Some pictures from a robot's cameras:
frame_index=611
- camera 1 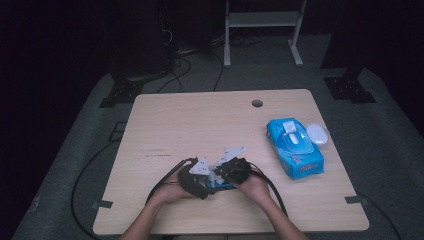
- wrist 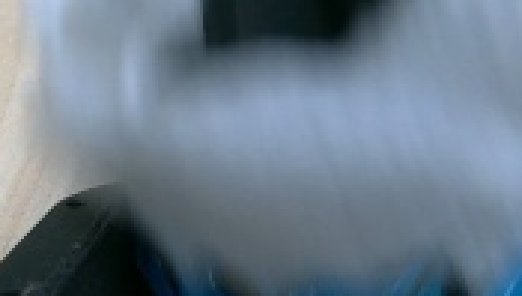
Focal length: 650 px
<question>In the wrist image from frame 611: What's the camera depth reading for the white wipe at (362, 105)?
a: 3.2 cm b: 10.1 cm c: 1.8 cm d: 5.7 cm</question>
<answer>d: 5.7 cm</answer>
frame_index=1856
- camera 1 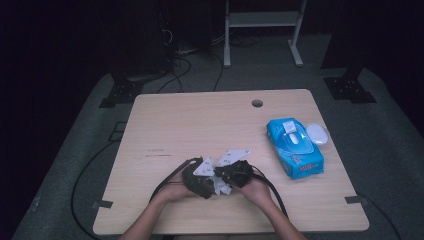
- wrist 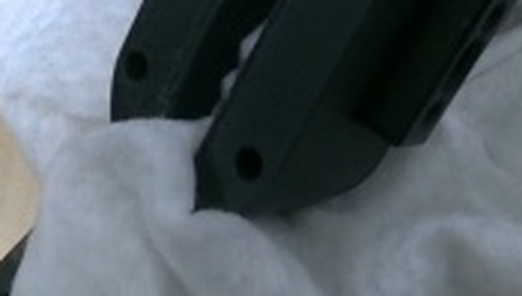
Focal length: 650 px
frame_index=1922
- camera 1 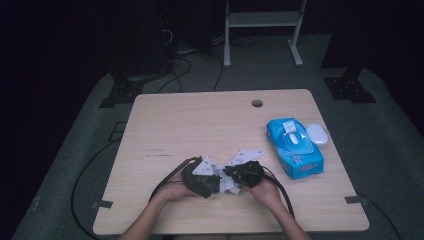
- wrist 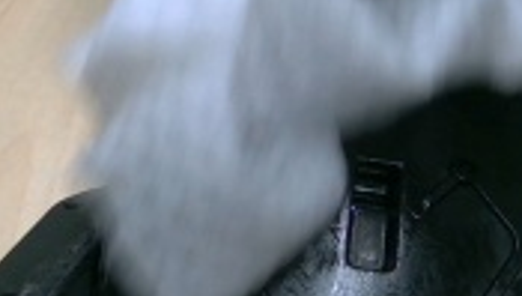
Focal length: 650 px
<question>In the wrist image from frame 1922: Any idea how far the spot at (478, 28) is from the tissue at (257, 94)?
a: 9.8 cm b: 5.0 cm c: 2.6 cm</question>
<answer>c: 2.6 cm</answer>
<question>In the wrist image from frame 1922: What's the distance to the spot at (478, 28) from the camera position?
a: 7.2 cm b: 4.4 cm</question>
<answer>a: 7.2 cm</answer>
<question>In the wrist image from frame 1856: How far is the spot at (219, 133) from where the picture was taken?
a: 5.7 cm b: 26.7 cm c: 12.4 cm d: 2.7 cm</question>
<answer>a: 5.7 cm</answer>
